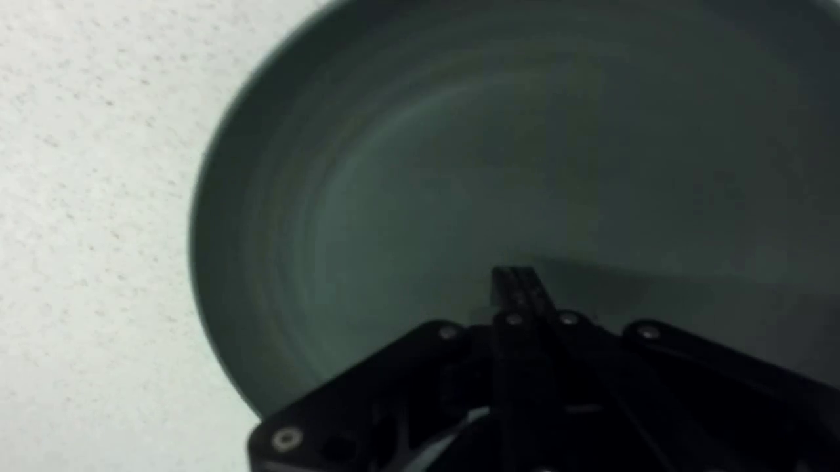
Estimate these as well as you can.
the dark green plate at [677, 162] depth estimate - 168mm
